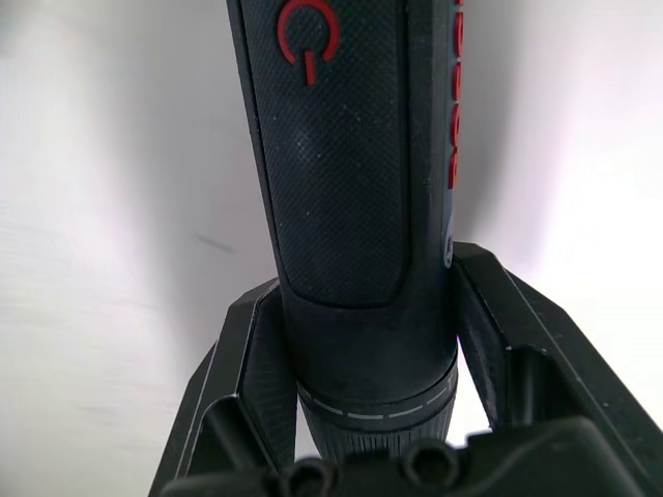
The depth of the point at column 431, row 206 is 6.6cm.
For the point at column 401, row 155 versus the point at column 507, row 208, the deeper object is the point at column 507, row 208.
In the real scene, the point at column 346, row 96 and the point at column 431, row 206 are separated by 2.2cm, point to point.
Depth-wise, of the point at column 346, row 96 and the point at column 136, row 300, the nearer is the point at column 346, row 96.
The segment joining the point at column 136, row 300 and the point at column 113, row 175 has a length of 4.5cm.
Of the point at column 234, row 303 and the point at column 113, row 175, the more remote from the camera is the point at column 113, row 175.
